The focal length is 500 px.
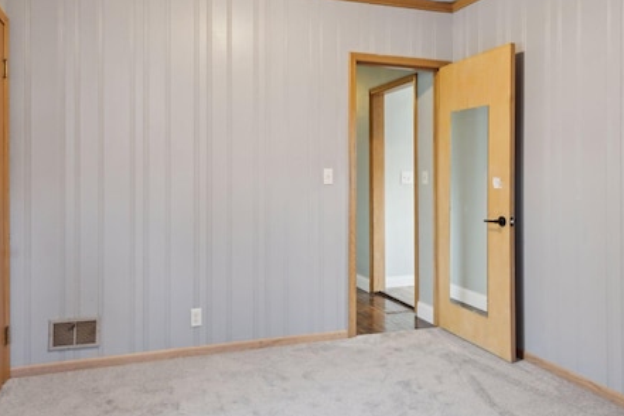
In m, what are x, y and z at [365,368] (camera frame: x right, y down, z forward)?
(0.32, 0.97, 3.09)

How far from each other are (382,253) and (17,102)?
3515 millimetres

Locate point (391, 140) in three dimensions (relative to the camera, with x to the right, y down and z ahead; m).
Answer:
(0.82, -0.70, 5.19)

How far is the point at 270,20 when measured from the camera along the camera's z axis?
10.9 ft

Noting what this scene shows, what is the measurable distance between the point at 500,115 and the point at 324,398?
6.64ft

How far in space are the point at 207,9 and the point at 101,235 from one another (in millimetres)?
1596

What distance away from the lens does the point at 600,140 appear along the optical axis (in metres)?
2.74

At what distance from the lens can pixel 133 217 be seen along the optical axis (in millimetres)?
3059

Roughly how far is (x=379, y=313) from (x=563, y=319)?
1.63 metres

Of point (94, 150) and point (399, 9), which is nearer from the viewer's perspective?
point (94, 150)

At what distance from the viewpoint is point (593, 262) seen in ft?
9.26

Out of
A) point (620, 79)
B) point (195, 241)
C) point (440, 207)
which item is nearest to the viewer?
point (620, 79)

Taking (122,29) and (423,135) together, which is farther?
(423,135)

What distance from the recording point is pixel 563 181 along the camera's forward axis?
9.77 ft

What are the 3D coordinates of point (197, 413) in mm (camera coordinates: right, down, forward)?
(-563, 1002, 2455)

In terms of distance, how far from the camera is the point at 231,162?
328cm

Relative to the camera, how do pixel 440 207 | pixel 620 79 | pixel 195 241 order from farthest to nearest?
1. pixel 440 207
2. pixel 195 241
3. pixel 620 79

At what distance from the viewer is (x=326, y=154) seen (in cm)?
353

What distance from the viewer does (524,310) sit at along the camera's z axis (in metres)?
3.33

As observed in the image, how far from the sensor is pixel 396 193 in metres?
5.24

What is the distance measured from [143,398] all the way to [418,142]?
2.77 m

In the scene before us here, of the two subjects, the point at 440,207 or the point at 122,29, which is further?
the point at 440,207

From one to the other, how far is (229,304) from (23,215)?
137 centimetres
